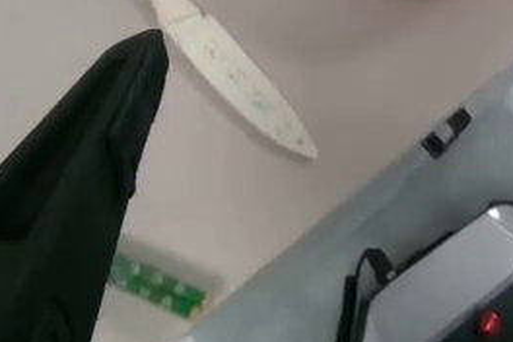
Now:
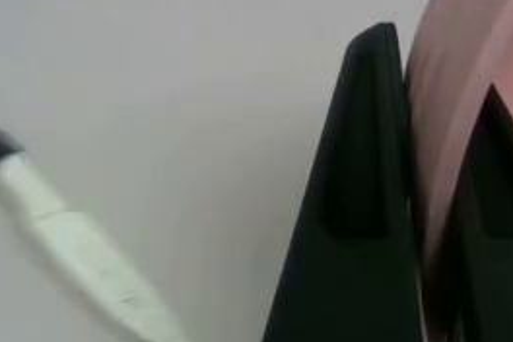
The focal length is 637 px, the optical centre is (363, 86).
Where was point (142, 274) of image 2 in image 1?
[272, 79]
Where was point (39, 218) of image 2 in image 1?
[173, 22]
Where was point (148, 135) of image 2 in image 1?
out of view
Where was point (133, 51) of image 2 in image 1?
out of view
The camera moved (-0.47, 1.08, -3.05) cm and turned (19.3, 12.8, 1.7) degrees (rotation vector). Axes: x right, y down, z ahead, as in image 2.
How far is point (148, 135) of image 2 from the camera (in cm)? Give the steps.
In image 1: out of view, so can't triangulate
Estimated depth ~ 41.9 cm
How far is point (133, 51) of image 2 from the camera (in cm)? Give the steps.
In image 1: out of view, so can't triangulate
Estimated depth ~ 46.4 cm
